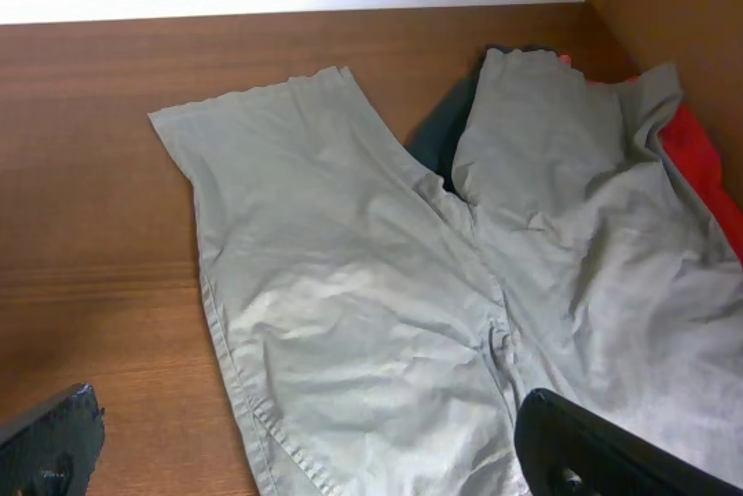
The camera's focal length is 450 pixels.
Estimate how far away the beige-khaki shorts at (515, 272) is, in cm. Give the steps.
Real size ≈ 50.4 cm
Endpoints: (201, 278), (742, 268)
Size in pixels = √((742 - 201)² + (278 - 268)²) = 541 px
Distance = focal length × real size / size in pixels = 450 × 50.4 / 541 = 41.9 cm
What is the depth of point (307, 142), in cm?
51.0
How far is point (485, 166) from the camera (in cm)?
46.7
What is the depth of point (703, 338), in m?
0.386
